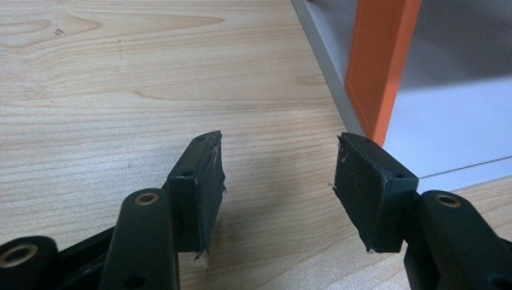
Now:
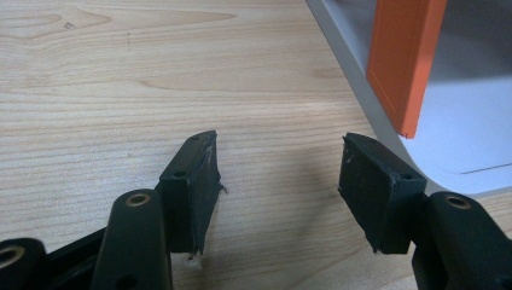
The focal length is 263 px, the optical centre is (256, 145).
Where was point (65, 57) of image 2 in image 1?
[59, 67]
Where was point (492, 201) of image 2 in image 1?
hidden
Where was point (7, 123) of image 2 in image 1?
[12, 137]
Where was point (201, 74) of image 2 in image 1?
[191, 83]
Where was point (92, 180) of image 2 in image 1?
[97, 190]
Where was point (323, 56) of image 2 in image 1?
[306, 62]
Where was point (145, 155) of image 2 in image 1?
[144, 165]
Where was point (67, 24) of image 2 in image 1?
[57, 31]
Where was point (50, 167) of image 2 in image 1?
[57, 178]
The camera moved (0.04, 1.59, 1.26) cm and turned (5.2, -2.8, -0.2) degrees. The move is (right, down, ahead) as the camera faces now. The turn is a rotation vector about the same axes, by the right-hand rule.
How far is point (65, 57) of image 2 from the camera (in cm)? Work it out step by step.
Match in image 1: (59, 67)
Lens distortion: small
With the camera's turn undone = (59, 67) rotated by (-5.2, 2.8, 0.2) degrees = (83, 94)
Shift in y = 94 - 57 = 37 px
Pixels from centre = 94 - 145 = -51 px
Depth = (focal length · move down - pixels from centre · move ahead) / shift = (263 · 1.59 - (-51) · 1.26) / 37 = (418.17 - (-64.26)) / 37 = 482.43 / 37 = 13.0 cm
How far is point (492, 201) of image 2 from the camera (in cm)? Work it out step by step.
Match in image 1: hidden, so can't triangulate
Depth ≈ 11.8 cm
